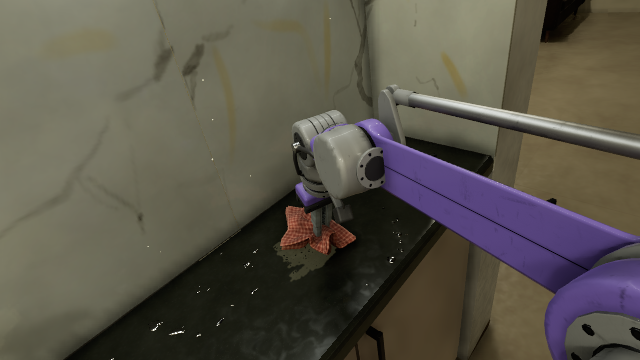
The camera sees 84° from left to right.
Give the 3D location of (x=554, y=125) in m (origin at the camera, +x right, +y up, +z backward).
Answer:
(0.168, 0.039, -0.255)

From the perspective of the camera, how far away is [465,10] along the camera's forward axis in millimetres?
717

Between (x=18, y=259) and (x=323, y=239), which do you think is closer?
(x=18, y=259)

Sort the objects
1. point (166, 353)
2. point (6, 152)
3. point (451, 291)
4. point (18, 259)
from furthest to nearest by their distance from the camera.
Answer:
point (451, 291), point (166, 353), point (18, 259), point (6, 152)

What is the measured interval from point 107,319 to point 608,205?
2.275 m

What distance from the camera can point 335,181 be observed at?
40.7 centimetres

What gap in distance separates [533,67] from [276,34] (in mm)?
634

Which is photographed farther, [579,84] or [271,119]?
[579,84]

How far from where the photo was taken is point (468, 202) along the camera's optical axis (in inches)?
11.46

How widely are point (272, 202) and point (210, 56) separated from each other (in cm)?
34.3

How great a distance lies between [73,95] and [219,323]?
0.394 m

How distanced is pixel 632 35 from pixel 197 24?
5.091 meters

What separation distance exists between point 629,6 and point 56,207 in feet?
20.961

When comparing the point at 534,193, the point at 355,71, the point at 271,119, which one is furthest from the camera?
the point at 534,193

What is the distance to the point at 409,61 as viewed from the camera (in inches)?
33.77

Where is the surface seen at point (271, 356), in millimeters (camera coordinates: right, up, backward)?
(-70, -254, -513)

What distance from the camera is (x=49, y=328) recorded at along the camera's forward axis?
533 millimetres

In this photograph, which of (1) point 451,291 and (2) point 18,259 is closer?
(2) point 18,259

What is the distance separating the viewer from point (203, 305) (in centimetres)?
60.8

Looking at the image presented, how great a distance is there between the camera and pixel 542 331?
1.384 meters

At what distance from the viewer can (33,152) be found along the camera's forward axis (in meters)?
0.460

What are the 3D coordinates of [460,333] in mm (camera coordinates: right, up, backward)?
(501, -547, -1269)

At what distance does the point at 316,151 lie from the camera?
1.421ft
